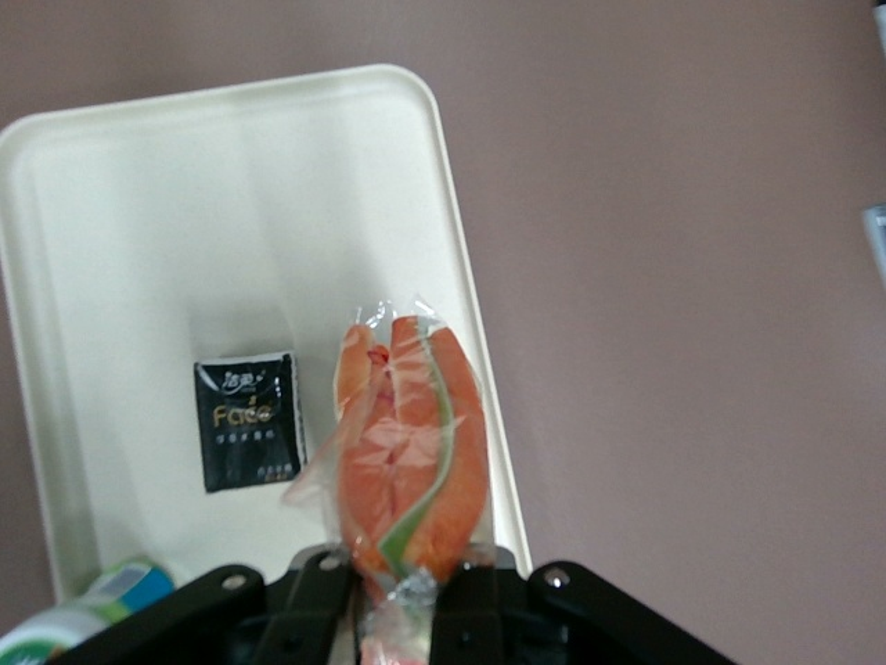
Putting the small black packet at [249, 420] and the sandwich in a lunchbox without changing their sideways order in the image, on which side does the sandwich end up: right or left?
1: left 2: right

2

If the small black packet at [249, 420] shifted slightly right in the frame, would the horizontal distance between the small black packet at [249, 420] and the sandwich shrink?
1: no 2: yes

2

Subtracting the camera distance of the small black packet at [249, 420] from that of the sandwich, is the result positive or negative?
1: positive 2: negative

2

